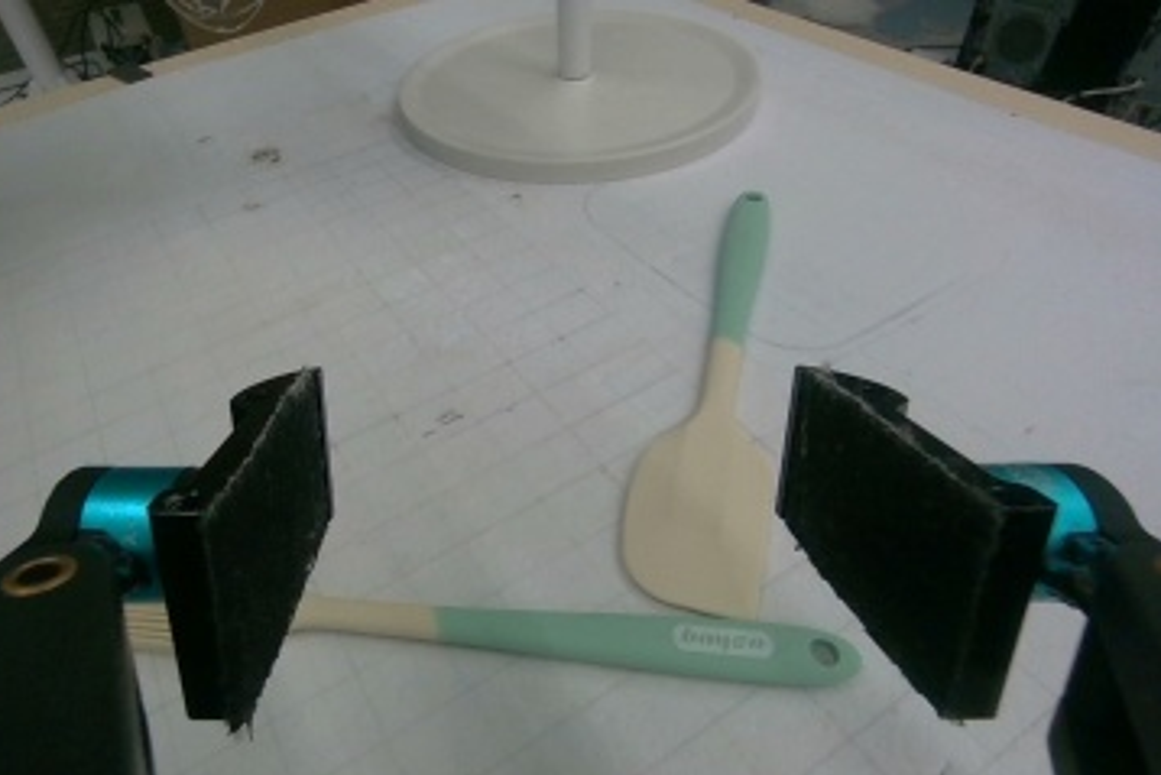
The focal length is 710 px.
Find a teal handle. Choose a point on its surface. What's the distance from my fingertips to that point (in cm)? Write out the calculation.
Where the fingertips would meet: at (539, 440), depth ≈ 11.2 cm
Teal handle: at (754, 653), depth ≈ 17.2 cm
Ahead = object depth - fingertip depth = 17.2 - 11.2 = 6.0 cm
Right of the fingertips ≈ 5.7 cm
Down from the fingertips ≈ 5.7 cm
Total distance = √(ahead² + right² + down²) = √(6.0² + 5.7² + 5.7²) = 10.0 cm
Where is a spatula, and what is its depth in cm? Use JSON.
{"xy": [698, 494], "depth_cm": 21.2}
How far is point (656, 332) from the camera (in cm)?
26.5
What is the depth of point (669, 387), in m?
0.25
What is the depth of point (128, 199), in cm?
37.9
